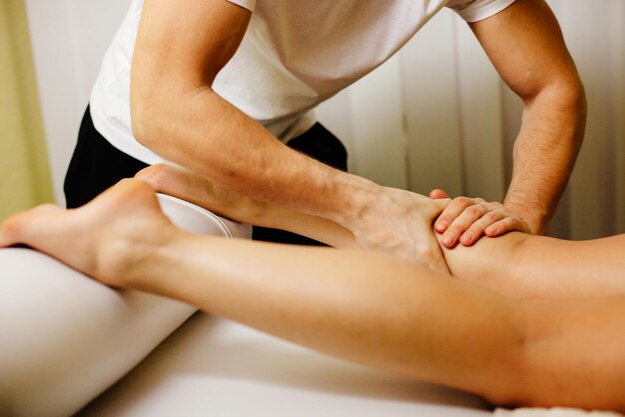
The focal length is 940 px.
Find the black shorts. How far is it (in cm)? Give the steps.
Pixel: (120, 165)
Edge pixels: (68, 169), (345, 169)
Span in pixels = 345 − 68 = 277 px
True span ≈ 38.0 cm
Depth = focal length × true span / span in pixels = 940 × 38.0 / 277 = 129.0 cm
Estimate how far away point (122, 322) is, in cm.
82.3
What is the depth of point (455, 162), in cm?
153.0
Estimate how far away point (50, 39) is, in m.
1.610
